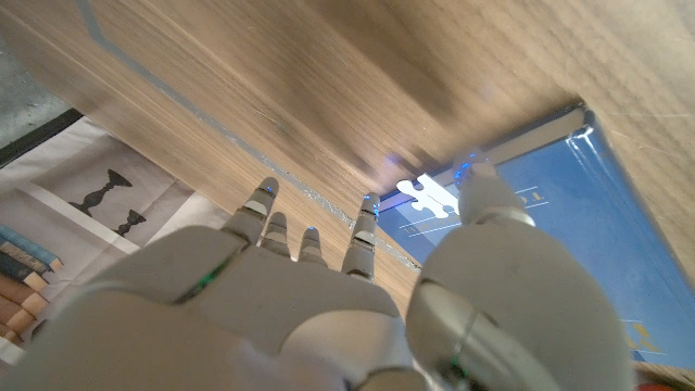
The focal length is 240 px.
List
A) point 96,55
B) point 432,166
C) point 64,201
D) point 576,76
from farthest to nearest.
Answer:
point 64,201 > point 96,55 > point 432,166 > point 576,76

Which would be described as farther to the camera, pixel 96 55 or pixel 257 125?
pixel 96 55

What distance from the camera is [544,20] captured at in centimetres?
10.5

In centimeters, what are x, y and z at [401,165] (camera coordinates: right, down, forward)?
(4.1, -2.9, 19.9)

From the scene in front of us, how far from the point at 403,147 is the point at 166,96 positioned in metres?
0.275

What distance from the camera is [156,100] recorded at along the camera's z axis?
0.290 metres

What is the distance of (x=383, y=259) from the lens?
333 millimetres

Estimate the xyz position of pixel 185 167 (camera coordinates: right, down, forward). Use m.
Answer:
(-0.279, -0.056, 0.407)

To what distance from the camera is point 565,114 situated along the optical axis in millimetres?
121

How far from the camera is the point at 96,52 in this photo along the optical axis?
272 mm

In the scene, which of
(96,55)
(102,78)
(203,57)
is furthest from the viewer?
(102,78)

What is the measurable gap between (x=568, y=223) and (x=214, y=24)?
268 millimetres

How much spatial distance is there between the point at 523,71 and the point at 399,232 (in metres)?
0.146

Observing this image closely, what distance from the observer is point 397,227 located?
22.5cm

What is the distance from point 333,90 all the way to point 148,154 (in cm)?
43.7

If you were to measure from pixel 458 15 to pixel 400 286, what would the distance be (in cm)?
33.1

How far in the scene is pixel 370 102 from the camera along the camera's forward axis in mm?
170

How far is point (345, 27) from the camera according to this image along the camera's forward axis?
0.142 metres

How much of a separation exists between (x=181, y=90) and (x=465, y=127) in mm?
277

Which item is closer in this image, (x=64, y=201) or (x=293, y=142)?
(x=293, y=142)

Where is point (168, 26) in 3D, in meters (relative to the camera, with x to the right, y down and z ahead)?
(-0.150, -0.135, 0.199)

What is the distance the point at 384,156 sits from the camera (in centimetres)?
19.9

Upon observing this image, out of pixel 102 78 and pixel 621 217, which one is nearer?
pixel 621 217
